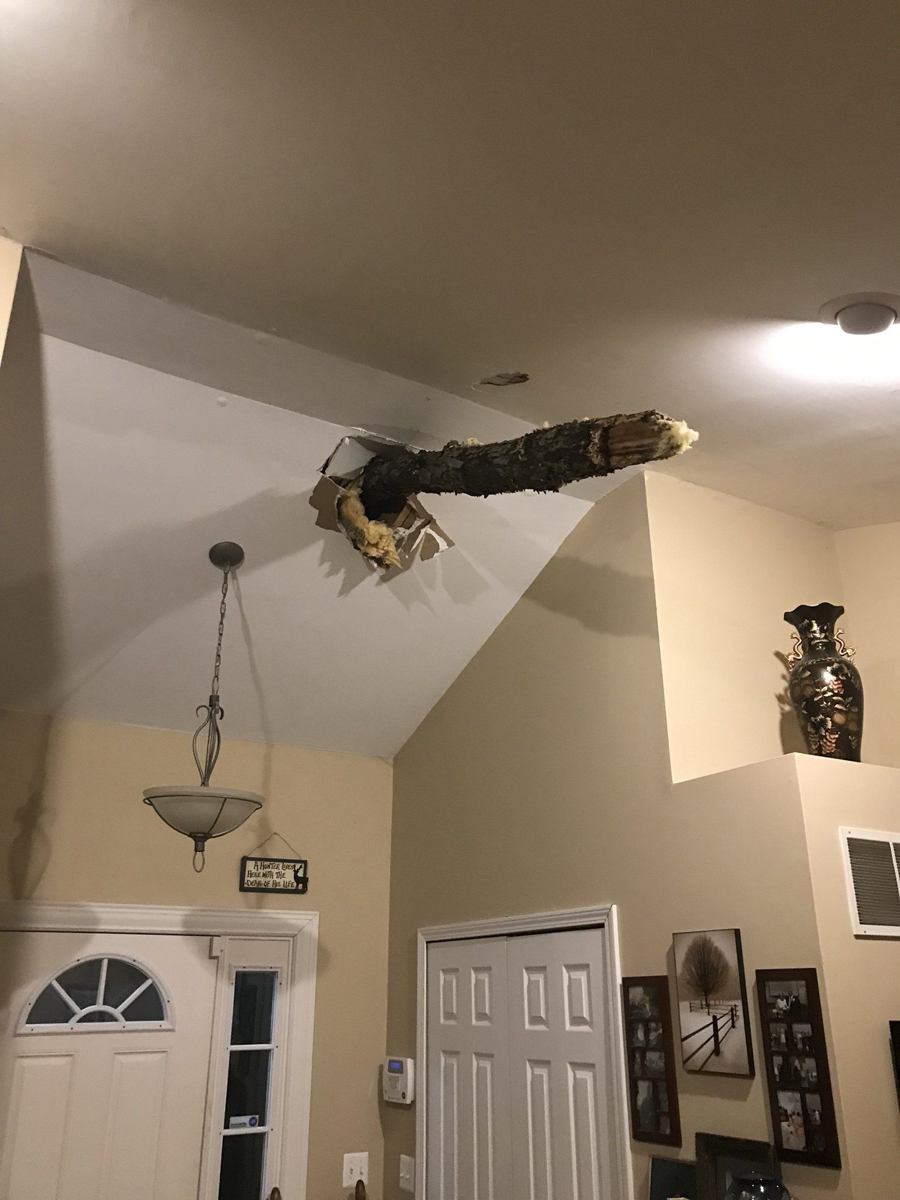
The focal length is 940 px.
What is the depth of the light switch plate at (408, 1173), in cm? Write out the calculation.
Edges: (407, 1155), (406, 1191)
True span ≈ 14.6 cm
Apparent span = √((407 − 406)² + (1191 − 1155)²) = 36 px
Distance from the camera = focal length × true span / apparent span = 940 × 14.6 / 36 = 381.2 cm
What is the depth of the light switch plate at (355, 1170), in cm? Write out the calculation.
Edges: (353, 1152), (353, 1188)
True span ≈ 14.9 cm
Apparent span = 1188 − 1152 = 36 px
Distance from the camera = focal length × true span / apparent span = 940 × 14.9 / 36 = 389.1 cm
